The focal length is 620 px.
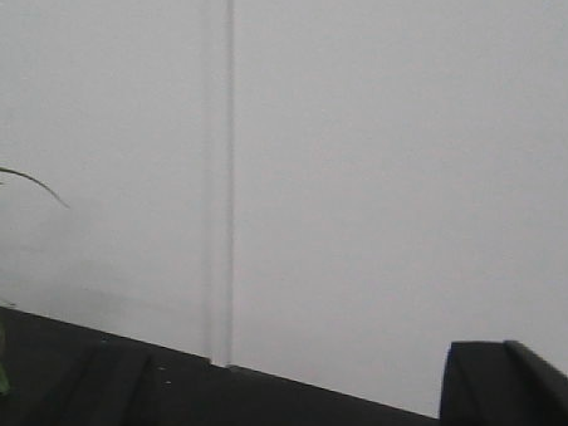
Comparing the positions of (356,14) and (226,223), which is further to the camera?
(226,223)

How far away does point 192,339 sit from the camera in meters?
0.943

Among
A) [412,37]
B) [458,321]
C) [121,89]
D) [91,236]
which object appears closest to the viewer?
[412,37]

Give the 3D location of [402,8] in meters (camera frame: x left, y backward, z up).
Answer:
(-0.136, -0.716, 0.235)

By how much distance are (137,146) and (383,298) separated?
410 mm

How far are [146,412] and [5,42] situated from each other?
973 mm

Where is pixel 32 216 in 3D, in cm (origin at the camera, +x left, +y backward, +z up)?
(40.4, -101.5, -0.6)

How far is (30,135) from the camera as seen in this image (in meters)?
0.975

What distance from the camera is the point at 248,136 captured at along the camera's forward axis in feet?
2.723

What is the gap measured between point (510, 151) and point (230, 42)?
1.229 feet

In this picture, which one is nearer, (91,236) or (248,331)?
(248,331)

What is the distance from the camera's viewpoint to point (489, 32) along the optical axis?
68.6 centimetres

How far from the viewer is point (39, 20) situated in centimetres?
91.8

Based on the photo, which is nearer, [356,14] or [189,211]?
[356,14]

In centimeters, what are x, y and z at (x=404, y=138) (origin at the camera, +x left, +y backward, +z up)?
(-14.5, -75.0, 9.0)

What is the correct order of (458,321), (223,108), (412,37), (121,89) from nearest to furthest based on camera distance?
(412,37)
(458,321)
(223,108)
(121,89)

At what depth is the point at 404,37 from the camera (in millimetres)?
723

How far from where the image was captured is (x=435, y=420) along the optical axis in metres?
0.795

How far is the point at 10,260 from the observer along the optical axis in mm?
1056

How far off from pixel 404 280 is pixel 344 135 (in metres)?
0.200

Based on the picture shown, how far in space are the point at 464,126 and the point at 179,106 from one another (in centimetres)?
38.3

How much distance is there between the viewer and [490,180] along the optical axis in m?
0.720

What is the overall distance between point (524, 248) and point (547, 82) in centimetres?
19.0
